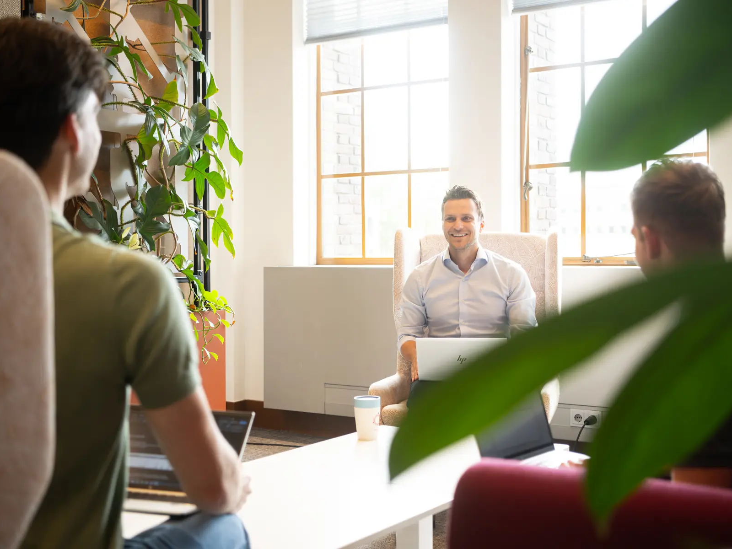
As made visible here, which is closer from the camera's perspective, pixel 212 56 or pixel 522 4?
pixel 522 4

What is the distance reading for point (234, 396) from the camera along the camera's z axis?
504 centimetres

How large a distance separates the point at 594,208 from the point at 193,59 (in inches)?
91.6

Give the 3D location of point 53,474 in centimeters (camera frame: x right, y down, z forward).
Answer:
(-40, 25, 93)

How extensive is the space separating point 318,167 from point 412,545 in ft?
11.3

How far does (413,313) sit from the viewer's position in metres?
3.44

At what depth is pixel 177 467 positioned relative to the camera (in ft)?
3.34

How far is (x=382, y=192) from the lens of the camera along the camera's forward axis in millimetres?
4847

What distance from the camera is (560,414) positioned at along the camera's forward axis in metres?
3.84

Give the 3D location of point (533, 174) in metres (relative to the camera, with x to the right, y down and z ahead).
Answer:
(0.98, -0.58, 4.27)

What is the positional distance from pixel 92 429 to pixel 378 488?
108cm

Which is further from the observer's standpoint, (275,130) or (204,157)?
(275,130)

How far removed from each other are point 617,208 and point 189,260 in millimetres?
2364

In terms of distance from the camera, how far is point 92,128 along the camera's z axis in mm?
1078

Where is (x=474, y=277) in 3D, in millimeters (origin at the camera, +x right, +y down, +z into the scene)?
(509, 16, 3424)

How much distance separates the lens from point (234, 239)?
5.00 m

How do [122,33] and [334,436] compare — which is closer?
[122,33]

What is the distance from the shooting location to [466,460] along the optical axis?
6.98 ft

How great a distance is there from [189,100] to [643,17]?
2.53 m

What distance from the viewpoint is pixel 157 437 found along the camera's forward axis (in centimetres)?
101

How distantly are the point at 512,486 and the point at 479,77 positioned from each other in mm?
3631
